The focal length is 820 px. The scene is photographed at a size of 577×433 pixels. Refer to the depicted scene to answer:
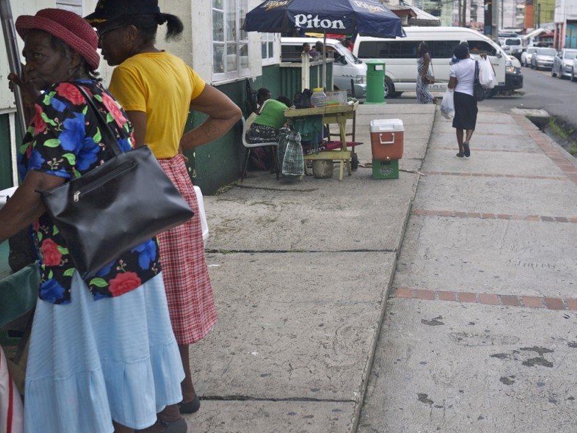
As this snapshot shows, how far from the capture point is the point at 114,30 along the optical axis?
3.32m

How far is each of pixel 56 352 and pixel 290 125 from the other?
7.26 m

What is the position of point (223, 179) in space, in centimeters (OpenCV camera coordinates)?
(-75, -43, 948)

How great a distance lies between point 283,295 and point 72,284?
291 centimetres

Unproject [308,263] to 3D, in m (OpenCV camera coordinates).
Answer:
(0.15, 0.36, 6.26)

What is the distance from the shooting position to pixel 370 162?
37.5 ft

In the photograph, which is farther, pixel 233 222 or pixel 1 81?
pixel 233 222

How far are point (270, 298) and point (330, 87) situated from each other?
11.9 m

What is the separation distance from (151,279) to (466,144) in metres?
10.0

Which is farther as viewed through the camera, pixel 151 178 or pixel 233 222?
pixel 233 222

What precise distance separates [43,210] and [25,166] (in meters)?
0.20

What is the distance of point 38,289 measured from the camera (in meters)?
2.73

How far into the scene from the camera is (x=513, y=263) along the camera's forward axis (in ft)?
21.7

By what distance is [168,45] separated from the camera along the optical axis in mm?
8007

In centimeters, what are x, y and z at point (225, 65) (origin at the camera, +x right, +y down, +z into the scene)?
(-73, -174, 950)

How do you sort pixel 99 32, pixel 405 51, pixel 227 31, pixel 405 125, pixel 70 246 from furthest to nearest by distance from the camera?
pixel 405 51, pixel 405 125, pixel 227 31, pixel 99 32, pixel 70 246

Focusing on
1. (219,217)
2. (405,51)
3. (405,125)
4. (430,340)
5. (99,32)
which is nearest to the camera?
(99,32)

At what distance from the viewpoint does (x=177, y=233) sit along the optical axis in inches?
134

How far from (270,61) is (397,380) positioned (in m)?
9.02

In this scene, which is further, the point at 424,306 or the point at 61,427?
the point at 424,306

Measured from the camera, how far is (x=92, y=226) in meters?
2.56

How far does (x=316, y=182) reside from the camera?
9.85 m

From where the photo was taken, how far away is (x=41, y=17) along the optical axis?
8.90ft
